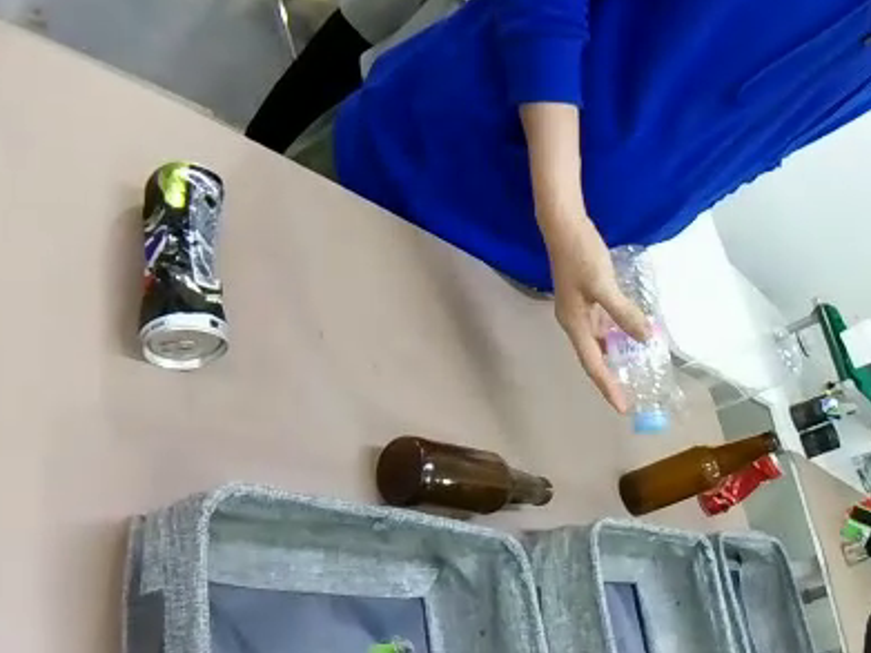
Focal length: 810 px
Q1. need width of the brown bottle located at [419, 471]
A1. 1.8 inches

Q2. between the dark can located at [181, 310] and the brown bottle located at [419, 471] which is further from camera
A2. the brown bottle

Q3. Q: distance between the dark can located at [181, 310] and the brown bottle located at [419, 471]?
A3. 8.4 inches

